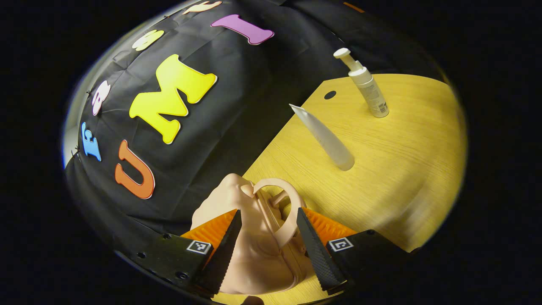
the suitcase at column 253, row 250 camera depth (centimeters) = 11.3
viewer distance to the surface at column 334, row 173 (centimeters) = 24.8
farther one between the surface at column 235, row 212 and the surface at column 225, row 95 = surface at column 225, row 95
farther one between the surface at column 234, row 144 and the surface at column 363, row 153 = surface at column 234, row 144
